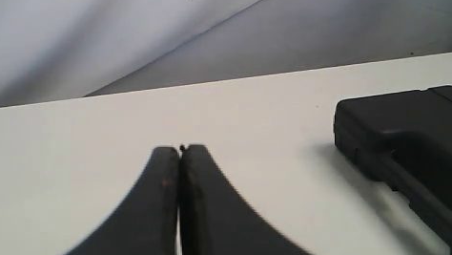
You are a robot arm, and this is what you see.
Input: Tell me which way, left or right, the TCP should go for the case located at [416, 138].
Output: Right, I think.
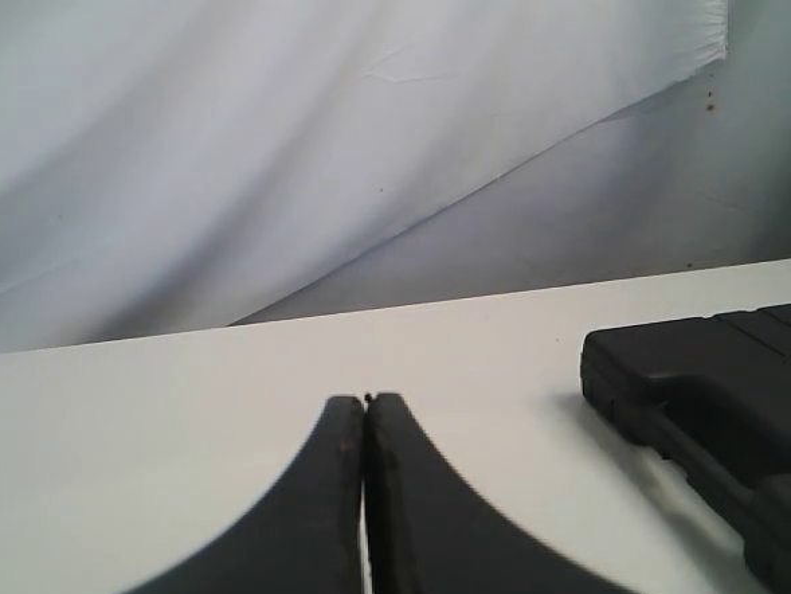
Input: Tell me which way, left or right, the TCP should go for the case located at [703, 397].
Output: Right, I think.
